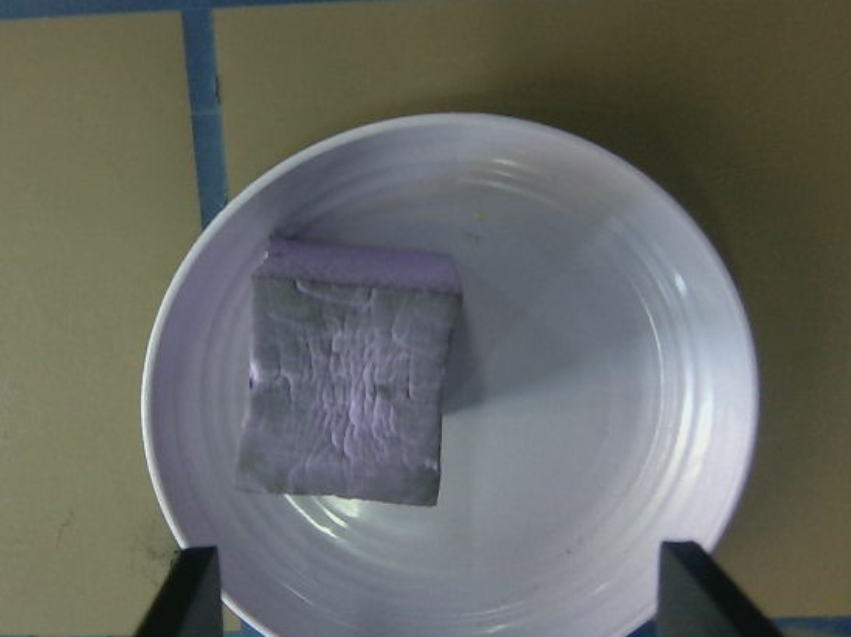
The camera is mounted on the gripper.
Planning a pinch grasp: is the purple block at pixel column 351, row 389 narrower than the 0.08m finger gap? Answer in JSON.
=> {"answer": true}
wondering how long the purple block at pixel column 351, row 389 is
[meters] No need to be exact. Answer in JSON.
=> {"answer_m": 0.08}
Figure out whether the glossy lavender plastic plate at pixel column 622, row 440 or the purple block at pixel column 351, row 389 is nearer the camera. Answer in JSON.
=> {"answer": "purple block"}
